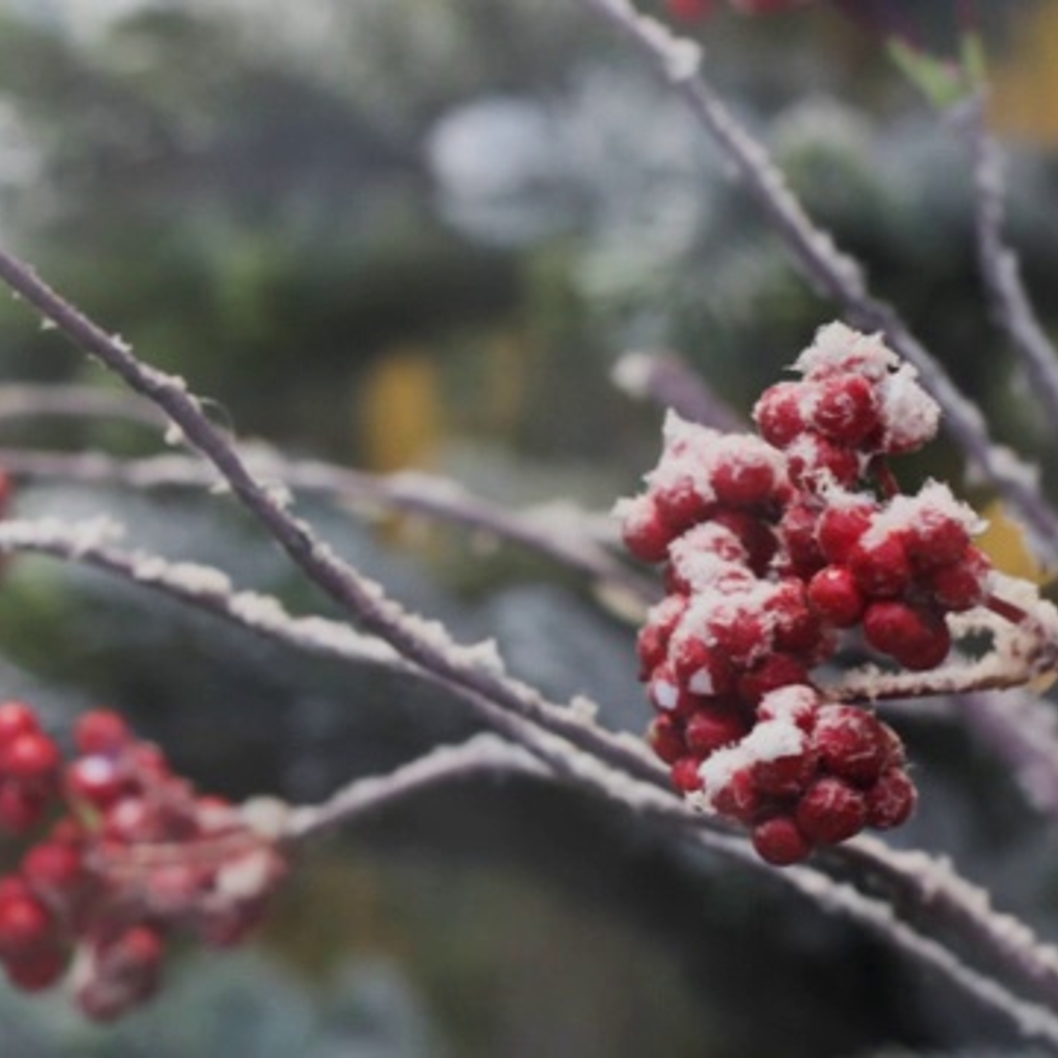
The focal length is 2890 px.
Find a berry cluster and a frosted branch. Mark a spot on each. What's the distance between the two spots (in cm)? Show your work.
Berry cluster: pixel (797, 595), depth ≈ 32.2 cm
Frosted branch: pixel (160, 398), depth ≈ 34.3 cm
Gap across the image ≈ 7.6 cm
Depth gap = 34.3 − 32.2 = 2.1 cm
Straight-line distance = √(gap across the image² + depth gap²) = √(7.6² + 2.1²) = 7.9 cm
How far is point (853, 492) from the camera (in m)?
0.324
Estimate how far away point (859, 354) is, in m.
0.326
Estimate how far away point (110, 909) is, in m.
0.480
